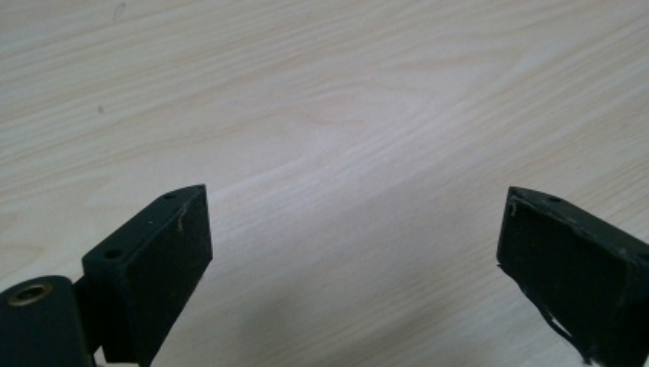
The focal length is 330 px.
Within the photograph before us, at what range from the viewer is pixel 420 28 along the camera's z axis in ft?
0.601

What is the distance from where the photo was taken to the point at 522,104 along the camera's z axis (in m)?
0.154

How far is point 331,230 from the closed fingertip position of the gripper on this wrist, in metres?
0.022

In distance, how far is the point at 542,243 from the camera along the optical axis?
79 millimetres

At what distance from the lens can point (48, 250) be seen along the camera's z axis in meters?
0.134

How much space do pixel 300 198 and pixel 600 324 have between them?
0.100 meters

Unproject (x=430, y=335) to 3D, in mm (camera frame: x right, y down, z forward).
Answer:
(36, 51, 112)

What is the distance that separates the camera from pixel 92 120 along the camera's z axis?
0.166 m

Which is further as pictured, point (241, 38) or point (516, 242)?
point (241, 38)

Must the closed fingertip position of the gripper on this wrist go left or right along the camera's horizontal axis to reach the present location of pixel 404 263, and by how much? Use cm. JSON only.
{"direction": "right", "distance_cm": 2.0}

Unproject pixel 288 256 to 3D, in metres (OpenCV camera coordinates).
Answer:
(-0.014, 0.028, 0.128)

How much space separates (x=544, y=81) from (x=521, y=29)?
0.125ft

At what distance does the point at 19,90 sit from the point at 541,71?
27.3cm

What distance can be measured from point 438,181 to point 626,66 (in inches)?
4.62

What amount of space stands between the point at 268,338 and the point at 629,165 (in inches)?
6.29

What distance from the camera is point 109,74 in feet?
0.594

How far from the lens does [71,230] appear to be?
0.138 m

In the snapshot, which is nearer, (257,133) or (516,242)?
(516,242)

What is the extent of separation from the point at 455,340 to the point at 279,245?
7.0cm

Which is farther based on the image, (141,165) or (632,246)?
(141,165)

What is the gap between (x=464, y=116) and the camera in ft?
0.502

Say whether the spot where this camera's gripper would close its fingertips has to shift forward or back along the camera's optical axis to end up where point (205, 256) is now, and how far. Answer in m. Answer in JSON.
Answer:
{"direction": "back", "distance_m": 0.022}

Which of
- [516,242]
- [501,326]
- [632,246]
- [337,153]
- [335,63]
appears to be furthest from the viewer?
[335,63]

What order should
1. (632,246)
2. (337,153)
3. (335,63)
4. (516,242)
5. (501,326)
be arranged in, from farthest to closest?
(335,63) > (337,153) > (501,326) > (516,242) > (632,246)

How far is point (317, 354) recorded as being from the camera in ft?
0.367

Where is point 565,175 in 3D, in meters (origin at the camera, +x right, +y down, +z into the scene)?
(0.100, -0.004, 0.137)

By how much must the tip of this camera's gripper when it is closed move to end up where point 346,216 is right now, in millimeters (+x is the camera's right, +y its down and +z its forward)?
(-1, 6, 20)
